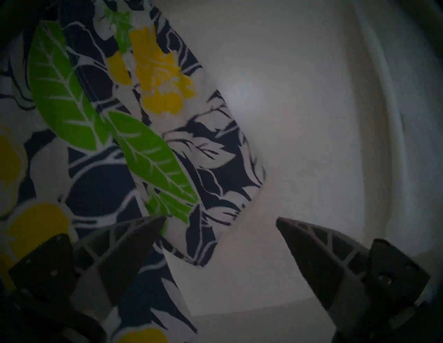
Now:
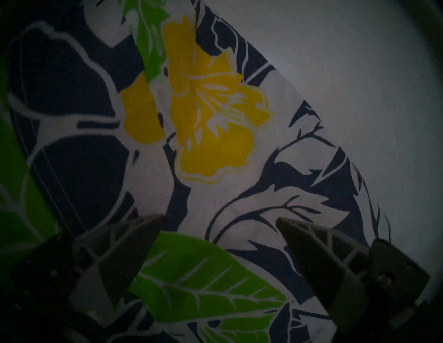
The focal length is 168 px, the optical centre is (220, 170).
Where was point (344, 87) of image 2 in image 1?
[234, 97]
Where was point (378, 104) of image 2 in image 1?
[263, 110]
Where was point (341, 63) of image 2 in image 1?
[235, 79]
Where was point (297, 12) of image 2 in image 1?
[211, 41]
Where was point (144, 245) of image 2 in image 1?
on the gripper
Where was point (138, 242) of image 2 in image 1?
on the gripper
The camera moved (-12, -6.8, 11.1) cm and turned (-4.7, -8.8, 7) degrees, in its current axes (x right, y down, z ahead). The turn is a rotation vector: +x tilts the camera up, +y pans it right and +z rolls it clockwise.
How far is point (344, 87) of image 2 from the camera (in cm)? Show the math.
Match in image 1: (234, 97)
Lens distortion: too large to triangulate
Depth ~ 21.6 cm
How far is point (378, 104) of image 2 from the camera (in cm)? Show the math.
Match in image 1: (263, 110)
Lens distortion: too large to triangulate
Depth ~ 21.5 cm
